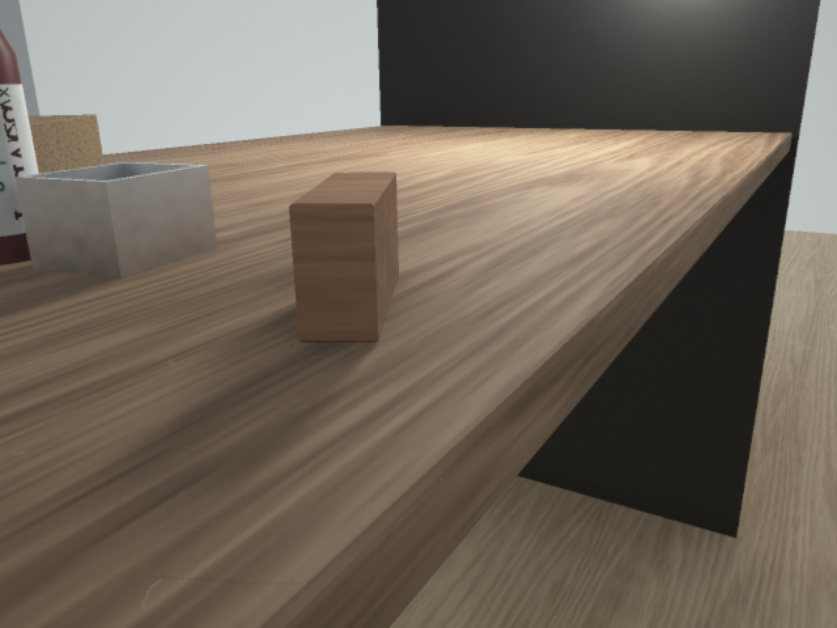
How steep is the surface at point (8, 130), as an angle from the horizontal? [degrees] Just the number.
90
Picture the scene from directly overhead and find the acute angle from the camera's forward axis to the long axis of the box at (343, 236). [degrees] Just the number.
4
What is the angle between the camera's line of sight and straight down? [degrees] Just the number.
72
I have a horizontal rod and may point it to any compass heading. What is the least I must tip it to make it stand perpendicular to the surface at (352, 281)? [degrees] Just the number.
0
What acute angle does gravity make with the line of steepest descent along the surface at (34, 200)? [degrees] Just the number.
0
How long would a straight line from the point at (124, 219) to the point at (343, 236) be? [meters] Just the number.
0.151
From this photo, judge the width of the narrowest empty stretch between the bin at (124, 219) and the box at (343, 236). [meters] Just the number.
0.097
